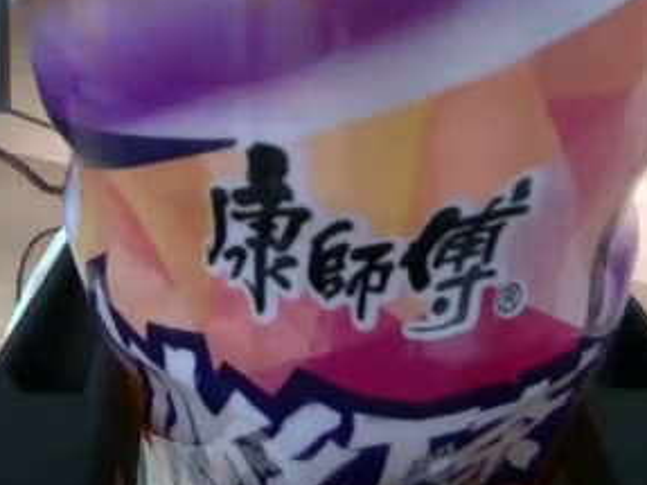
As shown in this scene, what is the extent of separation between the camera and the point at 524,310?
2.68 inches

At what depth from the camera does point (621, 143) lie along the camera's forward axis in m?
0.063

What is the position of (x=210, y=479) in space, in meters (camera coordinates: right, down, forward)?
(-0.013, 0.026, 0.082)

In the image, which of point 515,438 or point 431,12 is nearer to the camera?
point 431,12

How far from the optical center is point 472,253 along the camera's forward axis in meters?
0.063

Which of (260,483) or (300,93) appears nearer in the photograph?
(300,93)

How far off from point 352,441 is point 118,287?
27 millimetres

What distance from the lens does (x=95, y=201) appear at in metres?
0.068

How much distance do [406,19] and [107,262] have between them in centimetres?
3.8

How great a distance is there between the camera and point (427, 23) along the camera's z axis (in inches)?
2.06

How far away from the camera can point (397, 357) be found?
6.7cm

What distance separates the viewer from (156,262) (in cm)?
6.7

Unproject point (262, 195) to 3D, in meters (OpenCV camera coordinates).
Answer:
(-0.005, -0.004, 0.060)

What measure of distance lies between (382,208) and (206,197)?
14mm

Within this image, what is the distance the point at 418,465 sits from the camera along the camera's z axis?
0.249 feet

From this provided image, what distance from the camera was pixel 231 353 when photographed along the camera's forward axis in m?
0.069

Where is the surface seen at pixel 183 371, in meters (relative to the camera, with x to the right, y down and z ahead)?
(-0.014, 0.013, 0.073)

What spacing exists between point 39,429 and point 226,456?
0.063 ft

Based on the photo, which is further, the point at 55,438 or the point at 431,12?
the point at 55,438

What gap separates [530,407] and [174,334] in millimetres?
36
